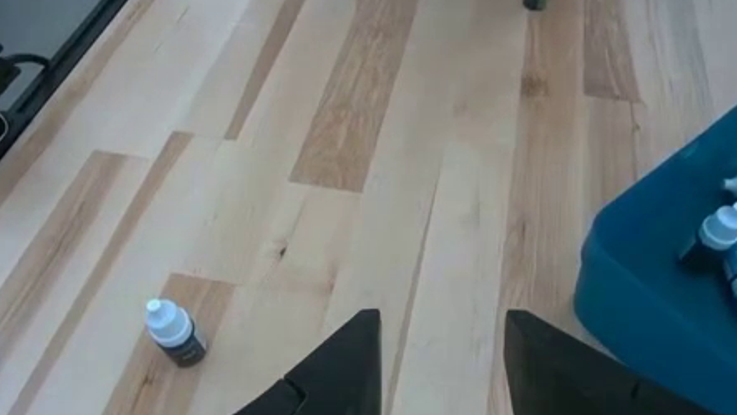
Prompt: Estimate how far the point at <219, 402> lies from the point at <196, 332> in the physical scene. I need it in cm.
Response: It comes to 3.5 cm.

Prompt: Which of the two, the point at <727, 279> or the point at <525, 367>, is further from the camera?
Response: The point at <727, 279>.

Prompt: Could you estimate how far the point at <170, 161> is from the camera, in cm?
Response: 34.8 cm from the camera.

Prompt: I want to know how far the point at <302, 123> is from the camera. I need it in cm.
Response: Depth: 36.5 cm.

